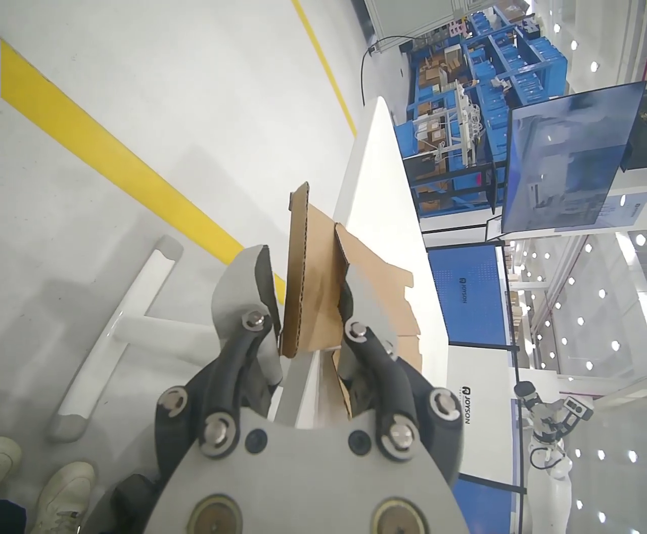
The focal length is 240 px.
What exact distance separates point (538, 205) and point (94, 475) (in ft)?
10.652

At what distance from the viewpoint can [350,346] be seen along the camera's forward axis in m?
0.083

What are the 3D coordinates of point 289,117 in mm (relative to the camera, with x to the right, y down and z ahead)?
(-96, -768, 1187)

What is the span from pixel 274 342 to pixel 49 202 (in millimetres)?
658

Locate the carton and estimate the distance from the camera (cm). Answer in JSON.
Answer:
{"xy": [313, 308], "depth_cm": 12.3}

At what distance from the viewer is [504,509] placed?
6.843 ft

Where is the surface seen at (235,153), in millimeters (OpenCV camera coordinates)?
(-271, -436, 883)

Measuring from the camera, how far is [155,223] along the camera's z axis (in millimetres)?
634

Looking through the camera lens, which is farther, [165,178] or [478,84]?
[478,84]

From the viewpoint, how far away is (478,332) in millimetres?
3033

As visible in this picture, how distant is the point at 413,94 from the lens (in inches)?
159.48

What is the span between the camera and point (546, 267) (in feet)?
14.325

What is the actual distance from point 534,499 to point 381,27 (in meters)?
7.564

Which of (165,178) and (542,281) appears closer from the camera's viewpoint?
(165,178)

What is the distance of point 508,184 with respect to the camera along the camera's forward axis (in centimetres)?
202.3

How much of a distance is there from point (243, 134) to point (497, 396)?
350.5 centimetres

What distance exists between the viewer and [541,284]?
14.433ft

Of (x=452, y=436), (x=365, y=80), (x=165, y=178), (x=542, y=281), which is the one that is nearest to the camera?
(x=452, y=436)
